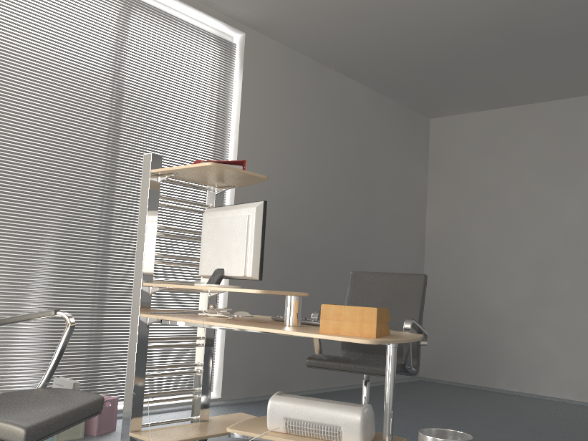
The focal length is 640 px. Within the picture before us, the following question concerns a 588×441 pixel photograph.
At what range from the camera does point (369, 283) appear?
3.98 metres

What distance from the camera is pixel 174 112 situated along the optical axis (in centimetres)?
461

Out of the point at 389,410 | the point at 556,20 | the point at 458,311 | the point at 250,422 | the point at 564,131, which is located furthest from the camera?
the point at 458,311

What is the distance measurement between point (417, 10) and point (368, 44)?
72cm

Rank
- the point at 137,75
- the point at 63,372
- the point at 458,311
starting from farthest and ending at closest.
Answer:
1. the point at 458,311
2. the point at 137,75
3. the point at 63,372

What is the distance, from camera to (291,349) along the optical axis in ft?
17.9

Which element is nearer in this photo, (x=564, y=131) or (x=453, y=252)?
(x=564, y=131)

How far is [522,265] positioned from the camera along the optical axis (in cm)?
660

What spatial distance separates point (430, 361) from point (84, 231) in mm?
4464

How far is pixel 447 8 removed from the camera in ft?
15.3

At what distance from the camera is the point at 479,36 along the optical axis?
5136 mm

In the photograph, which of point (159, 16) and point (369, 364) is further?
point (159, 16)

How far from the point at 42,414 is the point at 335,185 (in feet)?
15.2

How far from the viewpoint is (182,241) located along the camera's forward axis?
464 centimetres

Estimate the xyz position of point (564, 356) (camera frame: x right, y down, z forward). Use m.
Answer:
(2.61, 1.32, 6.23)

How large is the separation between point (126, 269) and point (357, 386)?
289 cm

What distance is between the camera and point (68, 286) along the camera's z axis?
3.90m

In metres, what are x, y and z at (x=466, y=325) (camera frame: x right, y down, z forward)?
(1.85, 1.13, 6.89)

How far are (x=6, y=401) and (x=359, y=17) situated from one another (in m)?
4.01

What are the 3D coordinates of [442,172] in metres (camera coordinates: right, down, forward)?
(1.68, -0.55, 7.30)

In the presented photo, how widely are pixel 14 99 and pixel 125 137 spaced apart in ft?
2.59

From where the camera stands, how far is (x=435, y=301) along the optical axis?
715 centimetres
